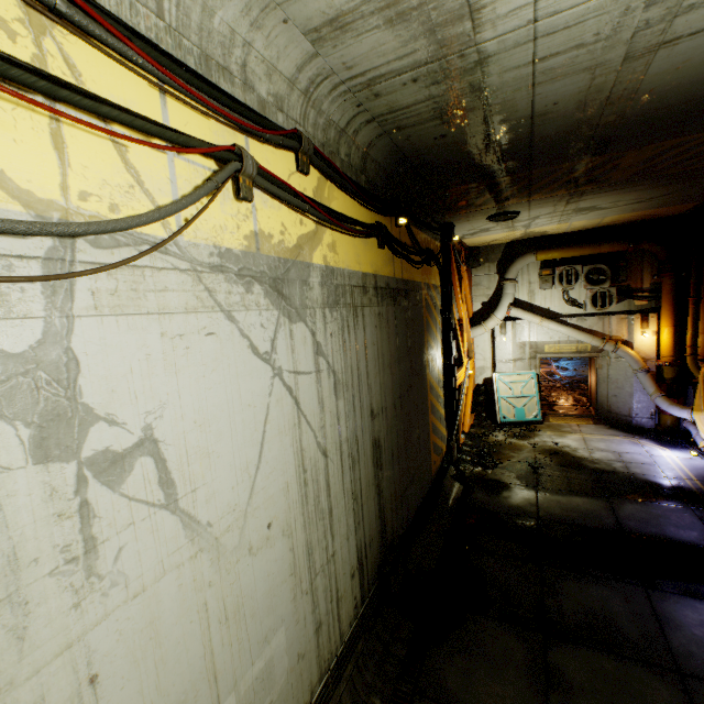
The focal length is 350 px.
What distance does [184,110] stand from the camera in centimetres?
238

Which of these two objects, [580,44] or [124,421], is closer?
[124,421]

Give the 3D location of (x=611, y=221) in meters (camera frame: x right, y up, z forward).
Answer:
(8.51, 4.28, 11.56)

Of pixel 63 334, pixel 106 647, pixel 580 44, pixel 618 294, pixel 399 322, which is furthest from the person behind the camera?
pixel 618 294

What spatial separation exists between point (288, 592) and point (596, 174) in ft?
28.5

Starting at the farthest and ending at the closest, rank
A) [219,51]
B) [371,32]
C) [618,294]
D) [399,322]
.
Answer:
[618,294]
[399,322]
[371,32]
[219,51]

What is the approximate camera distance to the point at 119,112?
1863mm

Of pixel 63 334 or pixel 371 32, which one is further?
pixel 371 32

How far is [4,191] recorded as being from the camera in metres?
1.55

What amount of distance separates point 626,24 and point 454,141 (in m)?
2.18

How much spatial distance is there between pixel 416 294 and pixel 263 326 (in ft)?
15.8

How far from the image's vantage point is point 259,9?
265 centimetres

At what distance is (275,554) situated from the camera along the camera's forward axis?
312 centimetres

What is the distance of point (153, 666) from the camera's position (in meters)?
2.10

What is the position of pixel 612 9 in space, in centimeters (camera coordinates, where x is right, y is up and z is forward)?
(217, 286, 294)

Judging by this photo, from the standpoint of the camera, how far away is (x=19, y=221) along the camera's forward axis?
1.49 meters

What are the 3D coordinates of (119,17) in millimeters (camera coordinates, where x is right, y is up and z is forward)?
(-1326, 1909, 2006)

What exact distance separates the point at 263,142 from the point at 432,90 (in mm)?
2120

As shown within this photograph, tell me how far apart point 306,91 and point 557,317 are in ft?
43.2

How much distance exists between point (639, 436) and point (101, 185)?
15271mm

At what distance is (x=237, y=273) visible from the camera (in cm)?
278

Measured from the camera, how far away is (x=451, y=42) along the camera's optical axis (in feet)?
10.4

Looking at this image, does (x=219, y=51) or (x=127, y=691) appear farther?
(x=219, y=51)
